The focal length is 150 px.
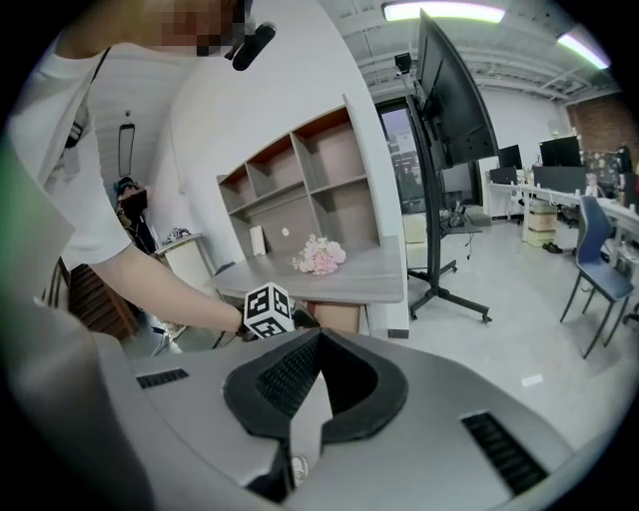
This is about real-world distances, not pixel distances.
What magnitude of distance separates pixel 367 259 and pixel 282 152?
27.31 inches

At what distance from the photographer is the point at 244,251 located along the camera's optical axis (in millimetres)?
978

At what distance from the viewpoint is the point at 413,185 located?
8.842 ft

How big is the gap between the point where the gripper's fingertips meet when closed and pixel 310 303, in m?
0.400

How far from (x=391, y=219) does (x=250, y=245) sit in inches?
36.22

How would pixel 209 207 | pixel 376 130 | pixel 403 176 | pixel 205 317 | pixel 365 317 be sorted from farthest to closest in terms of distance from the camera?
pixel 403 176
pixel 209 207
pixel 376 130
pixel 365 317
pixel 205 317

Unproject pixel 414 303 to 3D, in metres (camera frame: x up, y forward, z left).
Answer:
(-0.394, 1.019, -0.708)

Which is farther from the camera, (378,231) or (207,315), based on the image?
(378,231)

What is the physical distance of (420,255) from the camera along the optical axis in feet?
5.007

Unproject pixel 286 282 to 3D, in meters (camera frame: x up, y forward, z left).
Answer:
(-0.104, 0.504, 0.126)

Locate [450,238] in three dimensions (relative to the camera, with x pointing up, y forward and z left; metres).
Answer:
(0.231, 1.937, -2.010)

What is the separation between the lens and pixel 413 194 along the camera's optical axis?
277.0 cm

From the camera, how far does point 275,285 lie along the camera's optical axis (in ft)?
0.910

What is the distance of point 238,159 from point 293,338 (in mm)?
1130

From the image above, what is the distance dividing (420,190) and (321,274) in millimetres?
3303

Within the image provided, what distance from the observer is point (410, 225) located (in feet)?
5.060

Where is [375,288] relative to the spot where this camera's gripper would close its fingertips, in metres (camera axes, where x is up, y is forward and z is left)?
(-0.033, 0.234, -0.133)

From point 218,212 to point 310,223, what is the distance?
89.9cm

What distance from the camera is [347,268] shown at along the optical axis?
0.477m

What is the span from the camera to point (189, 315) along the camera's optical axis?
0.669 feet

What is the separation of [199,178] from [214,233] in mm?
538

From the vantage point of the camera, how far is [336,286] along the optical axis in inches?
15.63

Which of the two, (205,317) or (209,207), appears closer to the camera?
(205,317)

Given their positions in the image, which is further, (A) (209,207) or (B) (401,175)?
(B) (401,175)

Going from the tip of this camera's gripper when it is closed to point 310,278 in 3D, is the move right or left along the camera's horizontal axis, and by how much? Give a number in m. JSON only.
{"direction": "left", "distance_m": 0.034}

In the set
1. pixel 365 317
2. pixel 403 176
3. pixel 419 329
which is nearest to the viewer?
pixel 365 317

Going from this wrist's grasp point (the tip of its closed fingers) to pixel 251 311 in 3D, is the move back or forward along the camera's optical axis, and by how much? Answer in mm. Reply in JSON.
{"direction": "forward", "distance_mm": 135}
